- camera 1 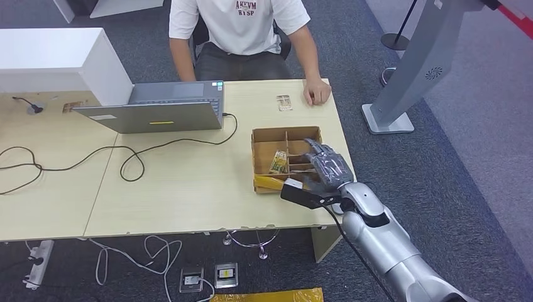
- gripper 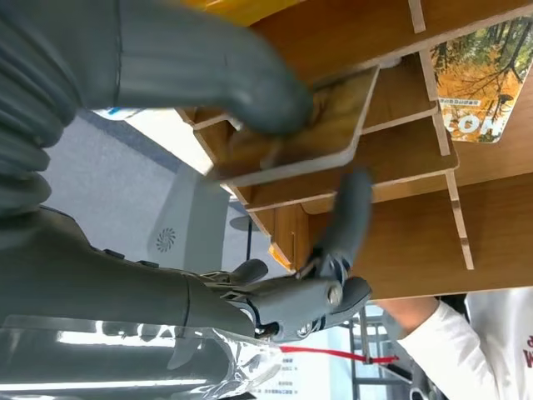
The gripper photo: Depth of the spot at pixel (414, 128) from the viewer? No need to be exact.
154 millimetres

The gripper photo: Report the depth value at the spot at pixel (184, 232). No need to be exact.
1266 millimetres

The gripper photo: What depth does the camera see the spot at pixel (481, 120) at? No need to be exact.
173 millimetres

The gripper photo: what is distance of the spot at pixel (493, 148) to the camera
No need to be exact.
185 millimetres

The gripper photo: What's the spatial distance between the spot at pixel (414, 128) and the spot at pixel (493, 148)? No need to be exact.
64 millimetres

